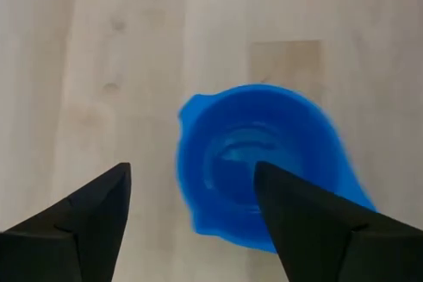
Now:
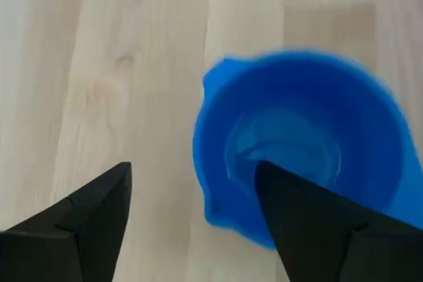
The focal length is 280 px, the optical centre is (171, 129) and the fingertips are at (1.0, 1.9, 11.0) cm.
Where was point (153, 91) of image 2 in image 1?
[137, 116]
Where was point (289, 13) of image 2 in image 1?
[252, 49]
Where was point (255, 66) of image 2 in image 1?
[223, 98]
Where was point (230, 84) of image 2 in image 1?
[204, 114]
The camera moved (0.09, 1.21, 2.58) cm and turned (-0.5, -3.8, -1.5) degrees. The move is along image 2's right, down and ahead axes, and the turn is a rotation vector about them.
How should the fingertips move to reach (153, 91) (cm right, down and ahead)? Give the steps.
Match in image 1: (137, 116)
Lens distortion: small
Corrected for the turn = (137, 116) rotated by (0.5, 3.8, 1.5) degrees = (156, 113)
Parallax in y = 113 - 91 = 22 px
Pixels from centre = 113 - 129 = -16 px
Depth = (focal length × move down - pixels from centre × move ahead) / parallax = (280 × 1.21 - (-16) × 2.58) / 22 = (338.8 - (-41.28)) / 22 = 380.08 / 22 = 17.3 cm
Right of the camera = (x - centre x) × depth / focal length = (153 - 171) × 17.3 / 280 = -1.1 cm
Down from the camera = (y - centre y) × depth / focal length = (91 - 129) × 17.3 / 280 = -2.3 cm
From the fingertips = (right, down, depth) - fingertips = (-1.1, -2.3, 17.3) - (1.0, 1.9, 11.0) = (-2.1, -4.2, 6.3) cm
Is that point where the fingertips would close? no
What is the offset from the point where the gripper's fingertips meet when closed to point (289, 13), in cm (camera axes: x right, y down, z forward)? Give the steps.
Match in image 1: (252, 49)
Lens distortion: small
Corrected for the turn = (252, 49) rotated by (0.5, 3.8, 1.5) degrees = (275, 47)
Parallax in y = 47 - 13 = 34 px
Pixels from centre = 47 - 129 = -82 px
Depth = (focal length × move down - pixels from centre × move ahead) / parallax = (280 × 1.21 - (-82) × 2.58) / 34 = (338.8 - (-211.56)) / 34 = 550.36 / 34 = 16.2 cm
Right of the camera = (x - centre x) × depth / focal length = (289 - 171) × 16.2 / 280 = 6.8 cm
Down from the camera = (y - centre y) × depth / focal length = (13 - 129) × 16.2 / 280 = -6.7 cm
From the fingertips = (right, down, depth) - fingertips = (6.8, -6.7, 16.2) - (1.0, 1.9, 11.0) = (5.8, -8.6, 5.2) cm
Is that point where the fingertips would close? no
